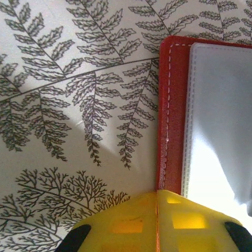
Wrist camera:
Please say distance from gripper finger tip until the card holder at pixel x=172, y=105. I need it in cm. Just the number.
4.4
